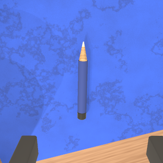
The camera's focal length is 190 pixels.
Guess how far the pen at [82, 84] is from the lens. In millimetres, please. Roughly 216 millimetres.
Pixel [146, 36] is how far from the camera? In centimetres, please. I'd estimate 21.4 centimetres.
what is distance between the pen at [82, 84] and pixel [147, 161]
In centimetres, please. 15.2 centimetres
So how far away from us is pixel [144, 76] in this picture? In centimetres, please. It's about 22.8 centimetres away.
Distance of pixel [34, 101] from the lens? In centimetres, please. Roughly 23.2 centimetres.
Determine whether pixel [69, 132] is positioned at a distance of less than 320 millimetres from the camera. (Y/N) Y.
